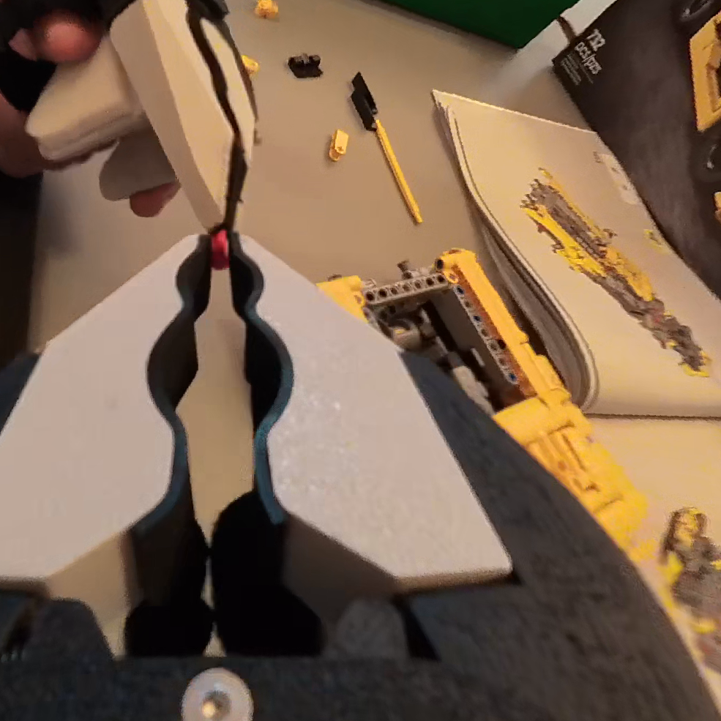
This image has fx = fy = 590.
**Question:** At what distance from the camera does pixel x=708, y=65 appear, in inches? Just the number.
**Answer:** 19.7

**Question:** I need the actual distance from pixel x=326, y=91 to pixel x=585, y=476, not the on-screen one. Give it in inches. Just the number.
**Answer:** 11.4

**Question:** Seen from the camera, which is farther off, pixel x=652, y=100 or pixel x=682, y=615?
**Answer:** pixel x=652, y=100

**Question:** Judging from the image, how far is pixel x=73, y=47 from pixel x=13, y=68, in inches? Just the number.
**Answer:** 1.1

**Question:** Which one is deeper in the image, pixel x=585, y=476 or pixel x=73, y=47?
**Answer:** pixel x=585, y=476

